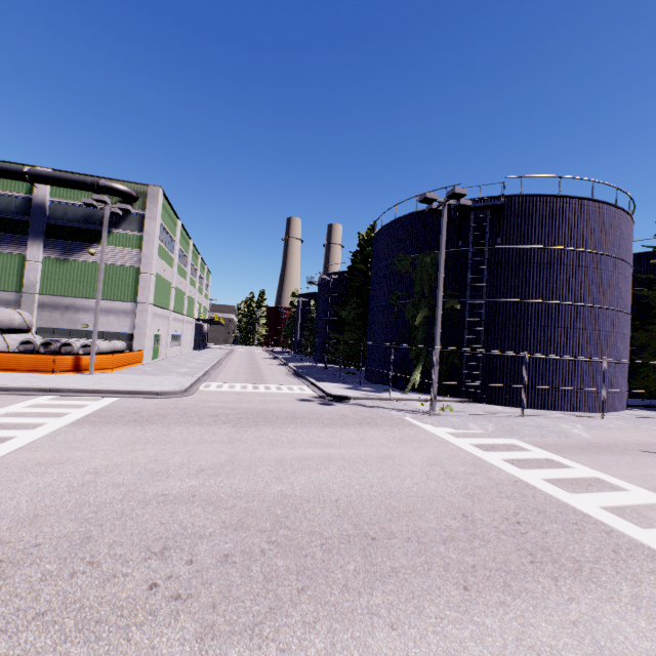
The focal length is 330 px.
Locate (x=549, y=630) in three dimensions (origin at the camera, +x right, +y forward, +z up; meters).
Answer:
(2.53, 3.74, -3.45)

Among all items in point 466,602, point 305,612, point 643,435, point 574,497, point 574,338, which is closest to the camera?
point 305,612

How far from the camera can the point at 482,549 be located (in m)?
5.18

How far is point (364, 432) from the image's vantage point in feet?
38.1

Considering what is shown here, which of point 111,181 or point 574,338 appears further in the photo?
point 111,181

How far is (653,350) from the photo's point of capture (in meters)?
23.9

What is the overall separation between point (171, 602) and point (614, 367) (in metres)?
24.3

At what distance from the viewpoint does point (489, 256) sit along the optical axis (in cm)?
1933

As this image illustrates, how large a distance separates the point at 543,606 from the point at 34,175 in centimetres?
3513

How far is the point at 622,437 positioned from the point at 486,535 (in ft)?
41.0

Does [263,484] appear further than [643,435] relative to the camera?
No

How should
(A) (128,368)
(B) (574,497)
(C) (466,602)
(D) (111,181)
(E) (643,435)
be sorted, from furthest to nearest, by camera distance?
(D) (111,181) > (A) (128,368) > (E) (643,435) > (B) (574,497) > (C) (466,602)

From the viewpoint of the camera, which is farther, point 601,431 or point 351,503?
point 601,431

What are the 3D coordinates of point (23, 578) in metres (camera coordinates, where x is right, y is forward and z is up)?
(-3.68, 3.96, -3.03)

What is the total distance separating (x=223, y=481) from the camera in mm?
6961

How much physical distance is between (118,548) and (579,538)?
7.42 m

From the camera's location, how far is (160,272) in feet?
100

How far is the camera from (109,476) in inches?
269

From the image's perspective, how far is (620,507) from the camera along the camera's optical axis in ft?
23.0

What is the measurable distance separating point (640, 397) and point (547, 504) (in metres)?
28.9

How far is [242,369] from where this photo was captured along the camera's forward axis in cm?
3000

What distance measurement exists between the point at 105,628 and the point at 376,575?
315cm

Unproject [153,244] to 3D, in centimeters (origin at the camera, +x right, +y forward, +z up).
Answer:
(-1470, 2759, 703)
